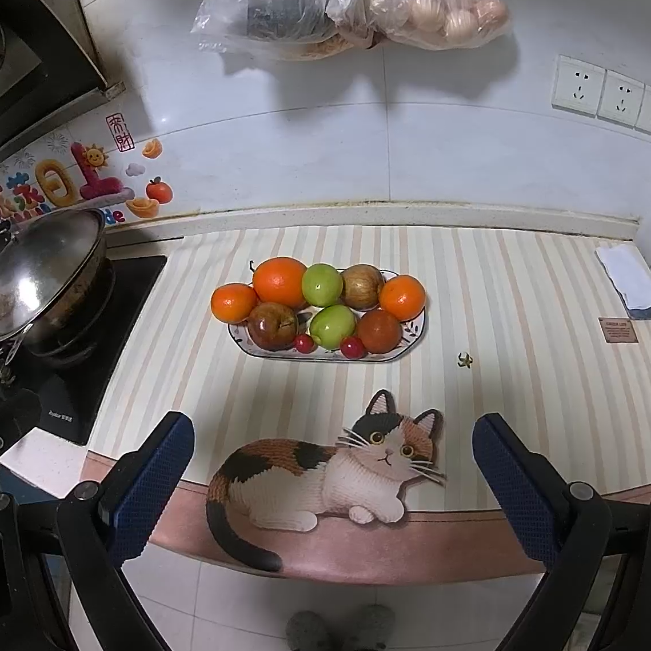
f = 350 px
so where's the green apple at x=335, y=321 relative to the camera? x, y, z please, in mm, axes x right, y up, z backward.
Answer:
[6, -7, -444]
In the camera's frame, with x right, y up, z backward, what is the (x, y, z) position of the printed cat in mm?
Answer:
[-57, -196, -377]
